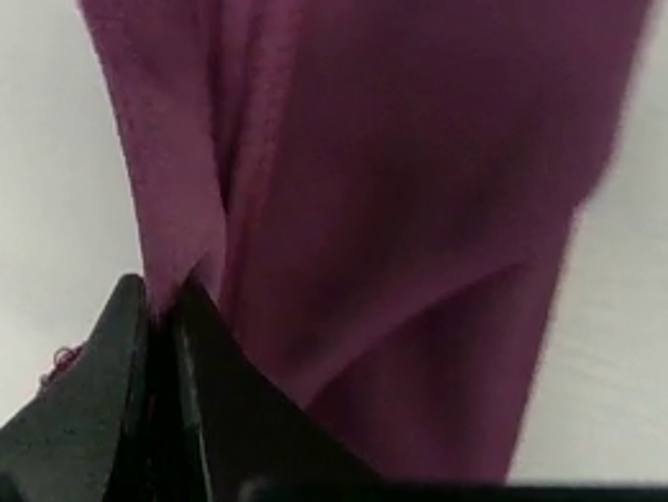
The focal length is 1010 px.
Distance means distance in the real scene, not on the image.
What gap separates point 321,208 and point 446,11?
4.0cm

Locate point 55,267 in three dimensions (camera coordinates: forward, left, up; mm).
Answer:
(231, 66, -4)

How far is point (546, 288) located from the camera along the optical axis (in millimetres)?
193

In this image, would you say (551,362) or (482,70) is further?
(551,362)

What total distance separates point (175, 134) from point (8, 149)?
78mm

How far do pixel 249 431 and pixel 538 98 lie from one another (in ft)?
0.34

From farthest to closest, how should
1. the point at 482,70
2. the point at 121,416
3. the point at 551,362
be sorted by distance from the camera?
the point at 551,362
the point at 482,70
the point at 121,416

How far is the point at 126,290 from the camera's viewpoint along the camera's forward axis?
0.14 m

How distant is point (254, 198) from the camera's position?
0.18 meters

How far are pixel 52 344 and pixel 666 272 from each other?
0.451ft

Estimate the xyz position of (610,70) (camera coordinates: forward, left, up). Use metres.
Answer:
(0.176, -0.046, 0.031)

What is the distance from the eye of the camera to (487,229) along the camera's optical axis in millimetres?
184

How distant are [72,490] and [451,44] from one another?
0.387 ft

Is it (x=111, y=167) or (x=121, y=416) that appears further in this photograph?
(x=111, y=167)

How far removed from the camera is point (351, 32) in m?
0.17

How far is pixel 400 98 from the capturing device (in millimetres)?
176

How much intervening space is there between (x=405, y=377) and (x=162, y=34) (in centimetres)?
7.8

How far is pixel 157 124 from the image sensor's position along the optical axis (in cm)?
16.2

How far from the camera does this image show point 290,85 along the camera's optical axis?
17.3cm

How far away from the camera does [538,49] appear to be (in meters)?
0.17

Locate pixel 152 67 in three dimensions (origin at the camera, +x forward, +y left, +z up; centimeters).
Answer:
(16.3, 3.0, 3.0)

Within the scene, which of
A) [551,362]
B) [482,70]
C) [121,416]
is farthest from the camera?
[551,362]
